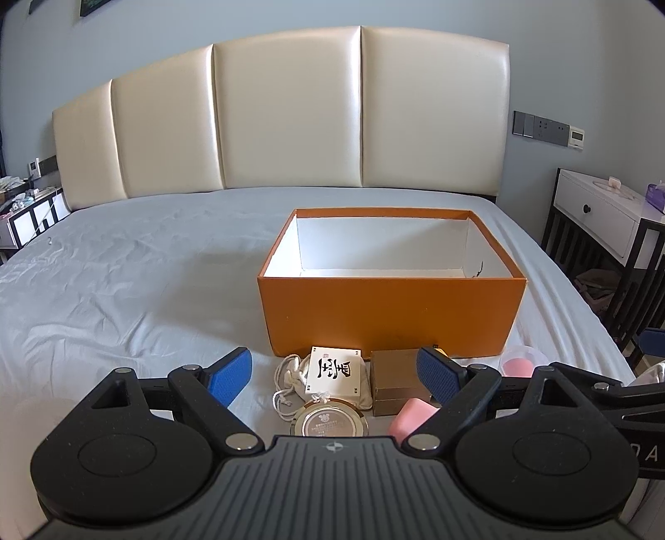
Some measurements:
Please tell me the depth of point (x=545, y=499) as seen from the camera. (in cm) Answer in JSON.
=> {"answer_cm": 3.6}
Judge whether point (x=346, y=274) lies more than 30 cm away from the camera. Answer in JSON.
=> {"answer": true}
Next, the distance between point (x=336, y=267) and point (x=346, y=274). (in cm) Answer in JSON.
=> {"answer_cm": 2.4}
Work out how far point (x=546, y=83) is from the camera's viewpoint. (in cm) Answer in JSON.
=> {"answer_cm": 71.2}
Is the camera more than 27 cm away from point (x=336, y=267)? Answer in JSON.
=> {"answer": true}
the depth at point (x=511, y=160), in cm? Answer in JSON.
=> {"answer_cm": 88.4}
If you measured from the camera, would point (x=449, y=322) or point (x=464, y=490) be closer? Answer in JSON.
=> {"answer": "point (x=464, y=490)"}
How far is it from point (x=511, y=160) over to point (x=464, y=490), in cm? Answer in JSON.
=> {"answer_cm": 111.7}
